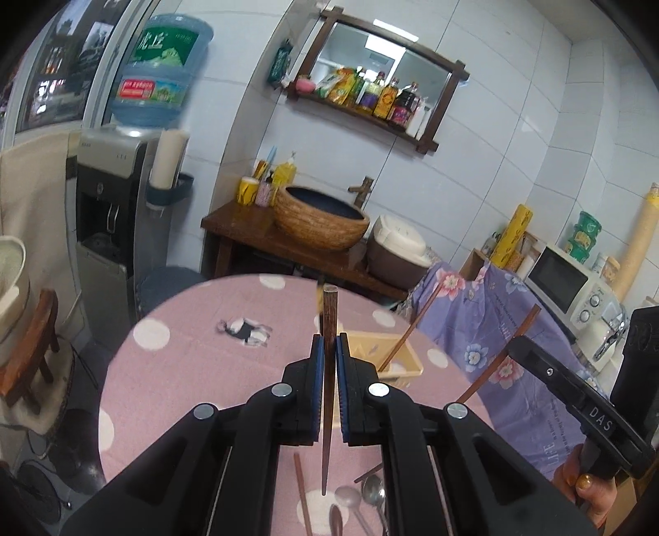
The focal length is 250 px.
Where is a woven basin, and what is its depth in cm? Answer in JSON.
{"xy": [319, 220], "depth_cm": 81.4}
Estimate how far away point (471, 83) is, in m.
0.852
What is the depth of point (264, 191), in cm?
103.9
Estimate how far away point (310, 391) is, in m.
0.080
